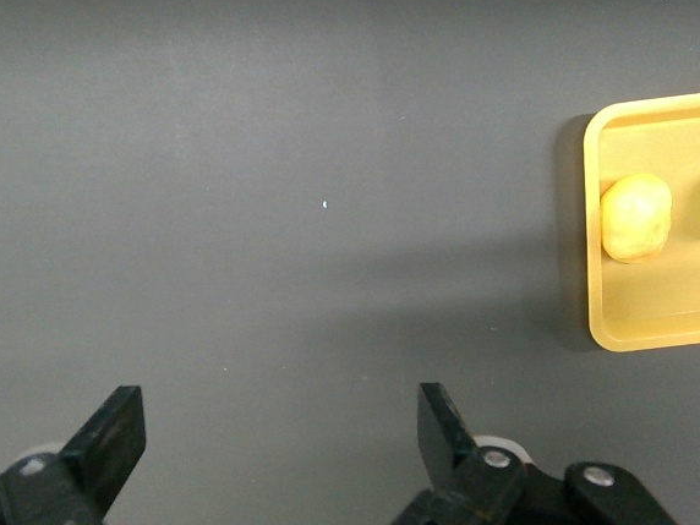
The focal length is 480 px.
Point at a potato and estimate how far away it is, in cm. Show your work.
Position in the image: (634, 217)
Opposite edges: (636, 173), (636, 261)
Apparent span = 261 - 173 = 88 px
Real span: about 9.0 cm
Depth = focal length * real span / apparent span = 480 * 9.0 / 88 = 49.1 cm
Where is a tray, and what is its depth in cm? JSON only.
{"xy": [641, 311], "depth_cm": 53.3}
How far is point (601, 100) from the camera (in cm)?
50.1
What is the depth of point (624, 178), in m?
0.490
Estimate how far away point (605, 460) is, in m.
0.564
